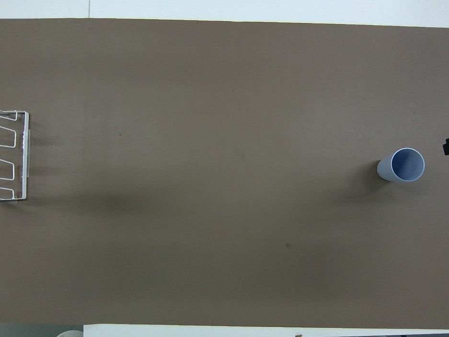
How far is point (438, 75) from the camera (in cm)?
88.1
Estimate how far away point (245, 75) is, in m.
0.88
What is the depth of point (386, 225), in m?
0.84
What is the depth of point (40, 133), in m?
0.85
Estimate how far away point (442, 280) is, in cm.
83.2
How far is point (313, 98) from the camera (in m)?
0.88
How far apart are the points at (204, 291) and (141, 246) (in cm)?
19.9
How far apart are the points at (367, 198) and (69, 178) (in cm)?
77.3
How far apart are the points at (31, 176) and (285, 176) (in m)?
0.66
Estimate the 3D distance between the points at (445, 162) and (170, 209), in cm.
72.6
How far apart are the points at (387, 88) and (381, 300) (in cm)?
55.2
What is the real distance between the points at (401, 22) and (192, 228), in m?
0.79
